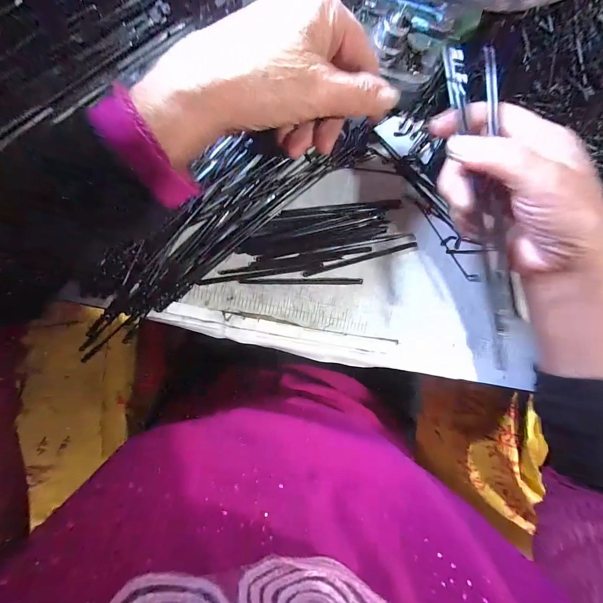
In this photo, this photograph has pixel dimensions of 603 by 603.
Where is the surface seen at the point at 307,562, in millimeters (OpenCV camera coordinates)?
(3, 138, 157)

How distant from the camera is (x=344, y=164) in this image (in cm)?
24.1

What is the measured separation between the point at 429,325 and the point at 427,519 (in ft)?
0.464

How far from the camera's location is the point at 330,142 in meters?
0.191

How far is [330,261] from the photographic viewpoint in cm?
24.4

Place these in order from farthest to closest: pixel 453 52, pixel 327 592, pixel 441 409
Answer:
pixel 441 409 > pixel 453 52 > pixel 327 592

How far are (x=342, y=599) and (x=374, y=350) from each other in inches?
6.06

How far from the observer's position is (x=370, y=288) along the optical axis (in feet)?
0.813

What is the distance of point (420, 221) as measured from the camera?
25.2 centimetres

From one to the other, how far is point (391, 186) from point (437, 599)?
27.2 centimetres

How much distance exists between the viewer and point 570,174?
0.523 ft

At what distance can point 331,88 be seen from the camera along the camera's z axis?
6.09 inches

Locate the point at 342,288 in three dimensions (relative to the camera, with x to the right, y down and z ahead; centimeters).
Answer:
(3.4, -1.1, 24.6)

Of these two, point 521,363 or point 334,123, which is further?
point 521,363

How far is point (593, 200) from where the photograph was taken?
0.164m

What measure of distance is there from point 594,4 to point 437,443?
698 mm

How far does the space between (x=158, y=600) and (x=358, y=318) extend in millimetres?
200

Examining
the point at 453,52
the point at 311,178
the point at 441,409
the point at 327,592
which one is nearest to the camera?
the point at 327,592

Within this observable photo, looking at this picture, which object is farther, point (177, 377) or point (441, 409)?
point (441, 409)

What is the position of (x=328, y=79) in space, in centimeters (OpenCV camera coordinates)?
(1.4, -11.5, 15.3)

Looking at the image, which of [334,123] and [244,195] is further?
[244,195]

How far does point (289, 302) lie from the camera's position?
0.792ft

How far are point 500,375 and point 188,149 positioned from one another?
305mm
